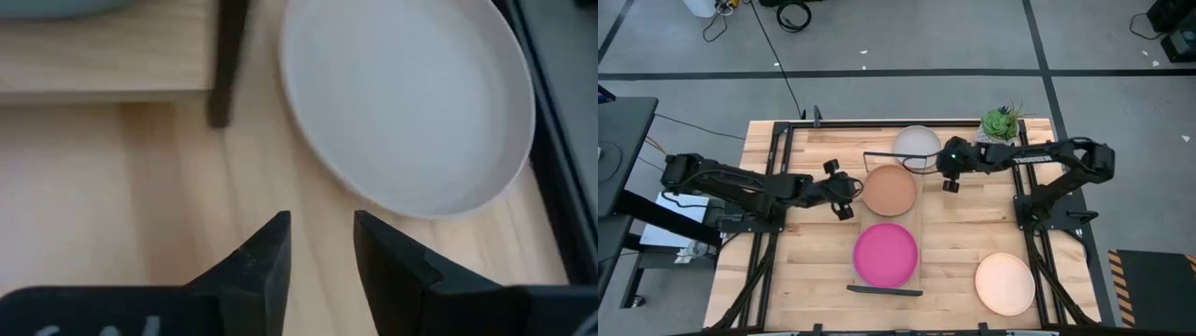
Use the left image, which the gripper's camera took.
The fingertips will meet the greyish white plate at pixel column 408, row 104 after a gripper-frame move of 7 centimeters to the right, 2 centimeters up and 12 centimeters forward.
